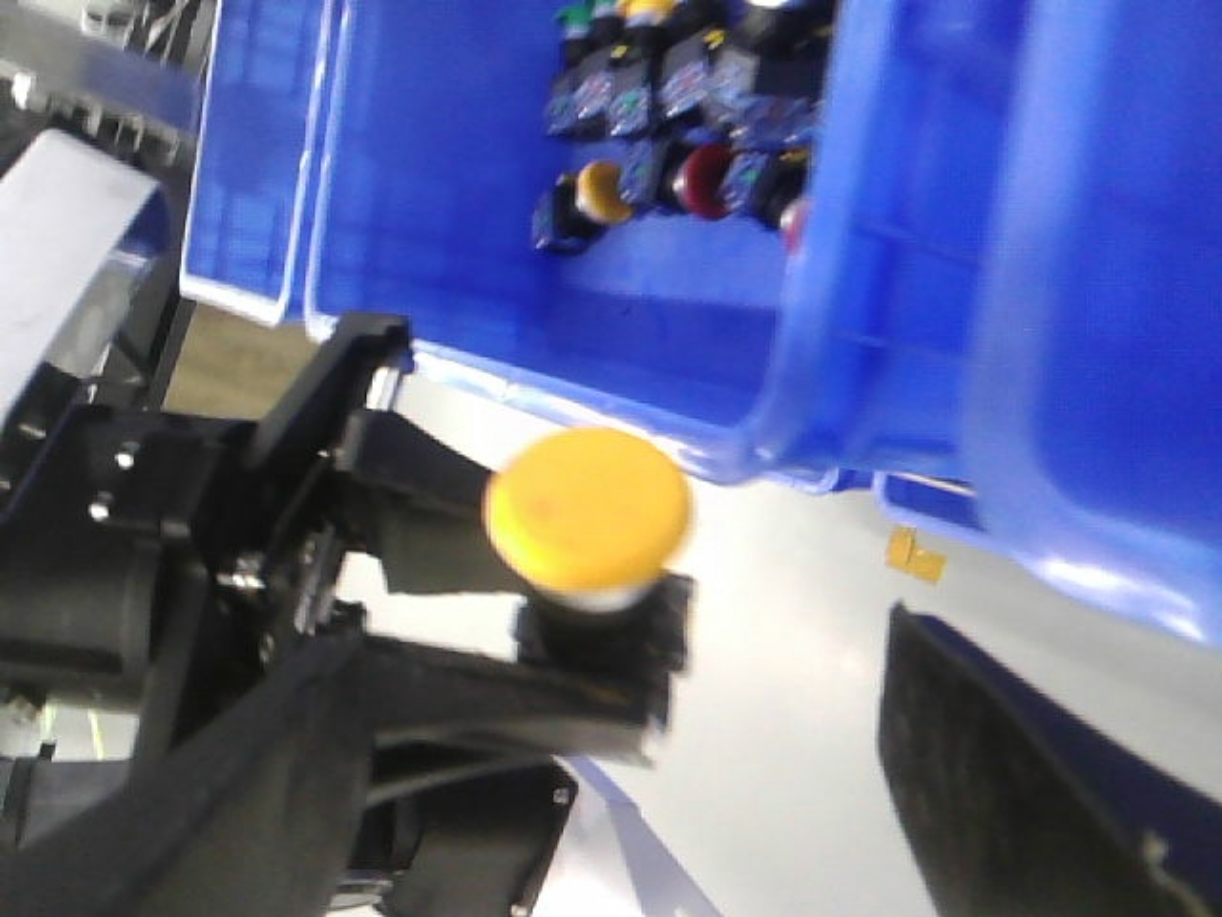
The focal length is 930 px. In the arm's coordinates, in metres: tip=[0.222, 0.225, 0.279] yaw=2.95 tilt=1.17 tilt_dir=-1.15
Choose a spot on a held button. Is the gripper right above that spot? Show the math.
Held button: pixel (587, 505)
Spot straight below the gripper: (1014, 749)
Offset right in the picture ≈ -0.035 m
Offset up in the picture ≈ 0.043 m
Picture right, in the arm's axes = (cos(yaw), sin(yaw)) = (cos(2.95), sin(2.95)) = (-0.982, 0.190)
Picture up, in the arm's axes = (-sin(yaw), cos(yaw)) = (-0.190, -0.982)
Move = offset right × picture right + offset up × picture up = -0.035 × (-0.982, 0.190) + 0.043 × (-0.190, -0.982) = (0.026, -0.049) m
Target = tip + move = (0.222, 0.225) + (0.026, -0.049) = (0.248, 0.176) m
Distance to move = √(0.026² + (-0.049)²) = 0.055 m
Lined up (within 0.02 m)? 0.055 ≥ 0.02, so no
